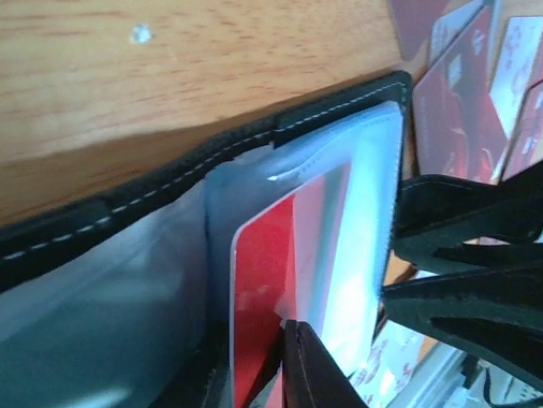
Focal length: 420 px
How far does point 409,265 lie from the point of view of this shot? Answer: 189 mm
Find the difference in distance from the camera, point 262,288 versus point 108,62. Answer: 24 mm
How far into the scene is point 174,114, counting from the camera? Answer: 73 mm
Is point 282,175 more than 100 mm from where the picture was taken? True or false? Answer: false
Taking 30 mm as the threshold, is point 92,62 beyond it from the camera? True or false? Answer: true
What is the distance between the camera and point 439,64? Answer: 140 mm
